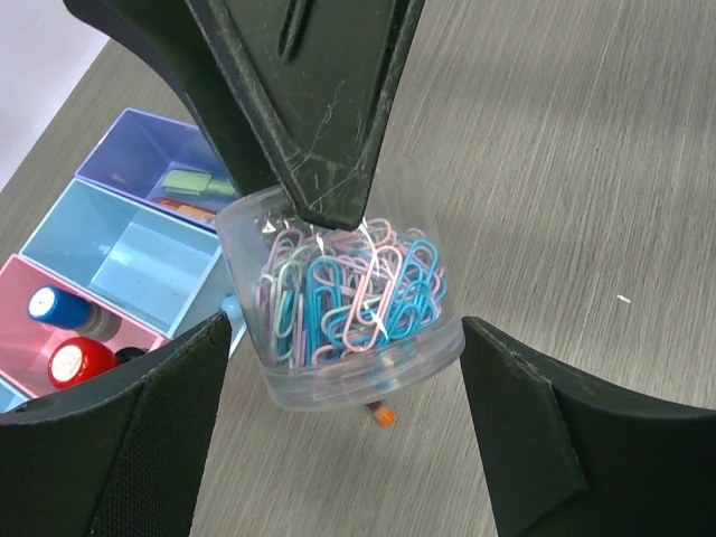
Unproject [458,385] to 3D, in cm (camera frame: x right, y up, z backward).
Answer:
(6.7, -7.7, -29.5)

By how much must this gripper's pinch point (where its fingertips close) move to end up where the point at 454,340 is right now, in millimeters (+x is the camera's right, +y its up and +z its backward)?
(28, 0, 36)

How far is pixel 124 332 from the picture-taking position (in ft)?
1.197

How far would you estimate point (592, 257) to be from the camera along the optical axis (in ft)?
1.006

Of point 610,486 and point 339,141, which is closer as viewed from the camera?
point 610,486

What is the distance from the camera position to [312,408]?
105 mm

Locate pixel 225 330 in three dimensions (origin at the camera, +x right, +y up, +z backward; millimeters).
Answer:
(-44, -20, -144)

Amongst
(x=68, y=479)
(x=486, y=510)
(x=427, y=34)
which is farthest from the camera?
(x=427, y=34)

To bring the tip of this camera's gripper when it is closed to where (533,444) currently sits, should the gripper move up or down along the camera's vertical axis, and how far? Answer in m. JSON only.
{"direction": "down", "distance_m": 0.019}

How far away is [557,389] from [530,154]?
0.993 ft

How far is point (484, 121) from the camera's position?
0.368 m

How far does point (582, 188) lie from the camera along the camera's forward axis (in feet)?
1.074

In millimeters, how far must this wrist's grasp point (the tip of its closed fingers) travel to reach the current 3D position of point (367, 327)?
47

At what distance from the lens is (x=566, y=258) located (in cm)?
31.0

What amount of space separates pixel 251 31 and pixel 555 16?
410 millimetres

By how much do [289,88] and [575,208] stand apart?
11.51 inches

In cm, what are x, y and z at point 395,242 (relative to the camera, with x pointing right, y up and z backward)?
(0.9, 0.7, -10.7)

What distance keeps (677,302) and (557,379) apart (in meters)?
0.255

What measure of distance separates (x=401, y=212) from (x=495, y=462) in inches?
2.81

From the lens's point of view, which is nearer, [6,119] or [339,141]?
[339,141]

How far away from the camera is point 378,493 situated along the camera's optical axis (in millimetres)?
281

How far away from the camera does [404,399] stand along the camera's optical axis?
299 mm

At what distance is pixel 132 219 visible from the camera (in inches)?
15.66

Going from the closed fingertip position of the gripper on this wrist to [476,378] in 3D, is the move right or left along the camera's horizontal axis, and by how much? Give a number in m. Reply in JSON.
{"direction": "right", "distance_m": 0.039}

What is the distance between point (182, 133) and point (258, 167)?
0.256 m

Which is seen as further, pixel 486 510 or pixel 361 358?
pixel 486 510

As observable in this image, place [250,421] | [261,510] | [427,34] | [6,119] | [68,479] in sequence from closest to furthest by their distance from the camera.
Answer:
[68,479], [261,510], [250,421], [427,34], [6,119]
